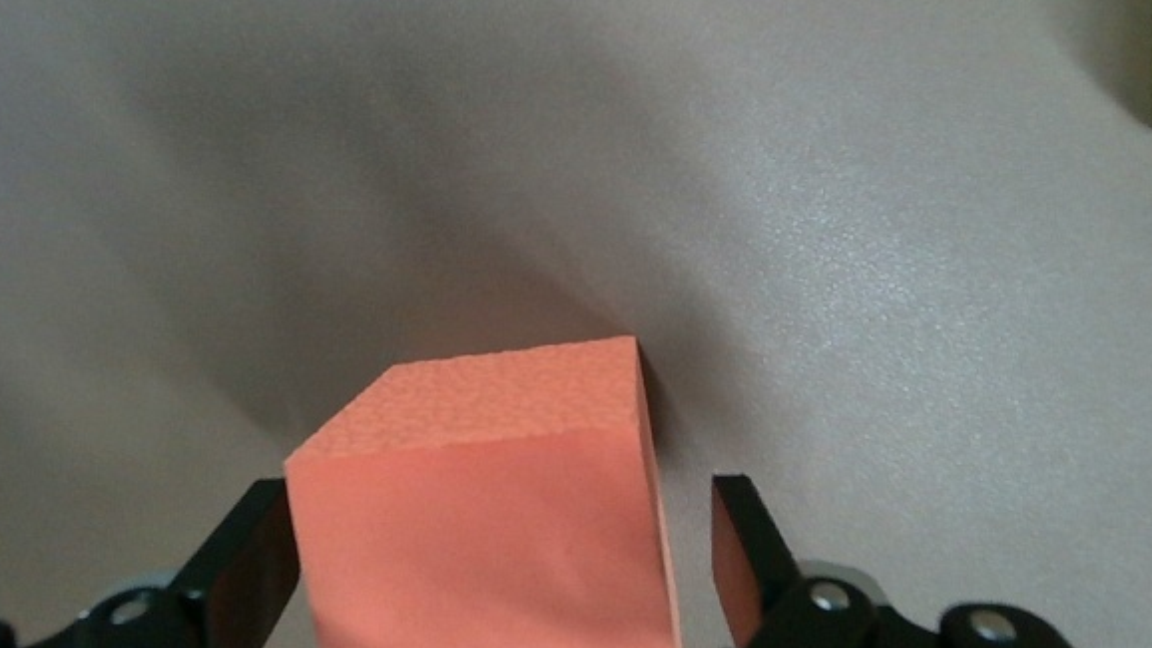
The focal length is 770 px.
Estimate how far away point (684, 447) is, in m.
0.178
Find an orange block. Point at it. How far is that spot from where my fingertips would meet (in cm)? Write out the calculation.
Where the fingertips would meet: at (505, 493), depth ~ 16.4 cm
Orange block: at (479, 509), depth ~ 11.4 cm
Ahead = object depth - fingertip depth = 11.4 - 16.4 = -5.0 cm
Right of the fingertips ~ -0.1 cm
Down from the fingertips ~ -1.6 cm
Distance = sqrt(ahead**2 + right**2 + down**2) = sqrt((-5.0)**2 + (-0.1)**2 + (-1.6)**2) = 5.3 cm
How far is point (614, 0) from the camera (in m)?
0.170
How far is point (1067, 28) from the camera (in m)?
0.163
